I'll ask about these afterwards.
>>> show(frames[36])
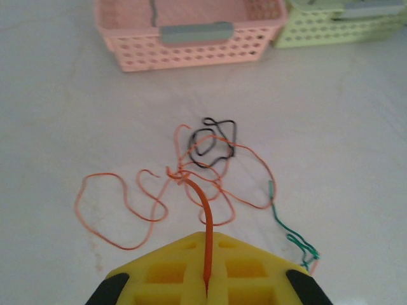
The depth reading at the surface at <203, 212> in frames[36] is 290mm.
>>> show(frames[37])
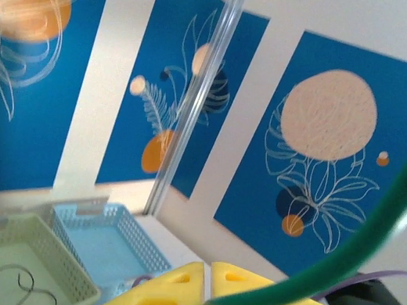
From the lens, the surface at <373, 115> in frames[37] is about 738mm away.
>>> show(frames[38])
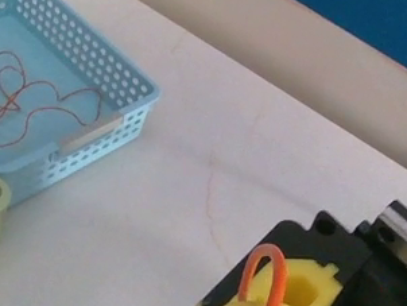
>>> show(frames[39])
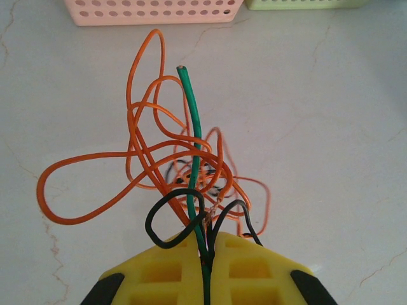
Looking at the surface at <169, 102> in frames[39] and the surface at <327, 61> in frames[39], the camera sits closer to the surface at <169, 102> in frames[39].
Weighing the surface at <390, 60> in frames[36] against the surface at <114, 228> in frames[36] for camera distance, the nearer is the surface at <114, 228> in frames[36].
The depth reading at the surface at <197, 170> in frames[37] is 1032mm.
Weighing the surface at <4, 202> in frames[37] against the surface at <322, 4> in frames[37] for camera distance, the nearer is the surface at <4, 202> in frames[37].
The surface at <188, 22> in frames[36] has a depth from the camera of 362mm.
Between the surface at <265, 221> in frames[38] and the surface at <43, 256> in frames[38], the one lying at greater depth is the surface at <265, 221> in frames[38].
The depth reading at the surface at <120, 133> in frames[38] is 612mm.
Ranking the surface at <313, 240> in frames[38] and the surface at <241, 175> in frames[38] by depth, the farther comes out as the surface at <241, 175> in frames[38].
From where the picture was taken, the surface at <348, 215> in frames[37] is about 761mm away.
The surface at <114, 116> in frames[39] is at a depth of 270mm.
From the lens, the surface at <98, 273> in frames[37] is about 740mm away.
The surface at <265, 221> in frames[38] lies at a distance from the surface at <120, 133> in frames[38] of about 196mm.
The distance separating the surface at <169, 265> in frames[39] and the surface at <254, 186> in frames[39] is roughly 225mm.
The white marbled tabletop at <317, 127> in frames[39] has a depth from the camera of 321mm.
